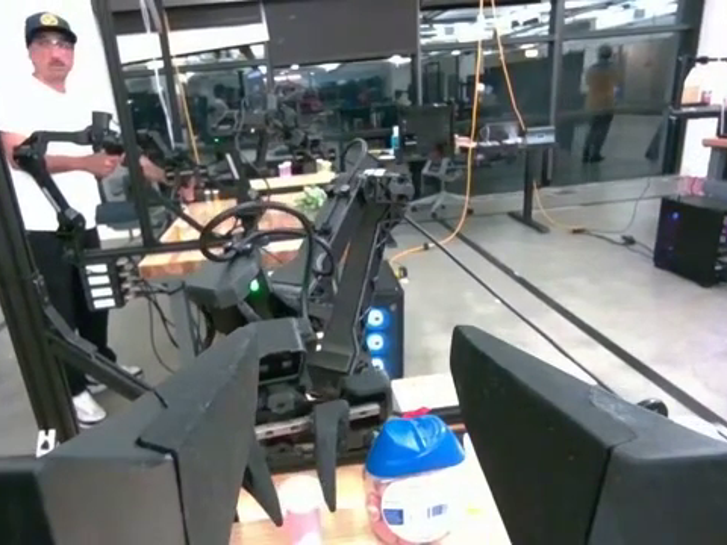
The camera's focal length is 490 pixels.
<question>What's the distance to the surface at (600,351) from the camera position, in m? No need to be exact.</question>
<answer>The distance between the lens and the surface at (600,351) is 2.52 m.</answer>
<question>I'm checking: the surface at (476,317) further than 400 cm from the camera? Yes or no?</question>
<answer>no</answer>
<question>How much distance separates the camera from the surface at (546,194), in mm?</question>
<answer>The surface at (546,194) has a depth from the camera of 4930 mm.</answer>
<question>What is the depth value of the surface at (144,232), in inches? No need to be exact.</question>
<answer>The depth of the surface at (144,232) is 65 in.</answer>
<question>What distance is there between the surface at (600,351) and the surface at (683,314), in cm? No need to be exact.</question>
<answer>The surface at (683,314) lies at a distance from the surface at (600,351) of about 70 cm.</answer>
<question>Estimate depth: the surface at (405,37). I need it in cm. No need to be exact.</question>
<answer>Seen from the camera, the surface at (405,37) lies at a depth of 432 cm.</answer>
